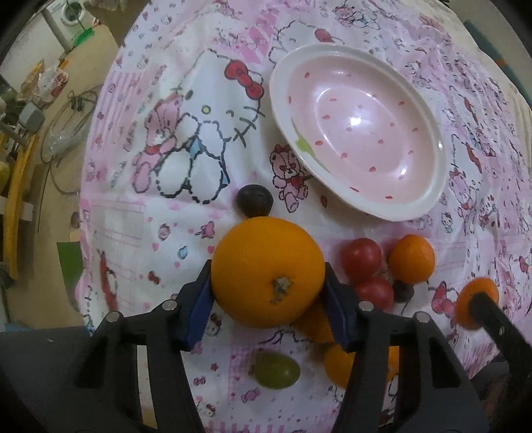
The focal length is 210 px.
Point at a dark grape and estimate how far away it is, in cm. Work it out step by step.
Pixel: (254, 201)
Opposite edges: (235, 203), (273, 198)
Span in the image = √((273 - 235)² + (203 - 198)²) = 38 px
Physical span ≈ 2.5 cm
Depth = focal length · physical span / span in the image = 210 · 2.5 / 38 = 13.8 cm
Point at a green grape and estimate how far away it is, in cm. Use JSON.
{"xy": [275, 371], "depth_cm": 10.2}
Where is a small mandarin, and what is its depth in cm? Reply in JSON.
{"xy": [411, 258], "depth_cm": 12.6}
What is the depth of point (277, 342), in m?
0.12
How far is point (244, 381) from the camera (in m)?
0.11
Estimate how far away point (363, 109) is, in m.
0.18
